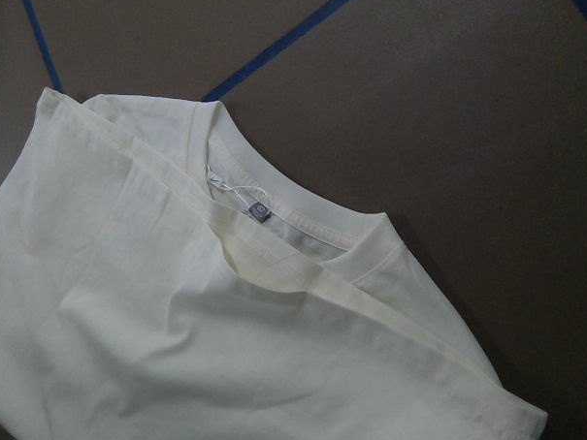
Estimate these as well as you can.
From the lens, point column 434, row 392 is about 28 centimetres away.
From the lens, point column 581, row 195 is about 26 centimetres away.
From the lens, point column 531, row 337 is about 27 centimetres away.
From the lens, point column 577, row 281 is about 26 centimetres away.
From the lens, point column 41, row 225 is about 44 centimetres away.
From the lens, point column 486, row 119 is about 29 centimetres away.
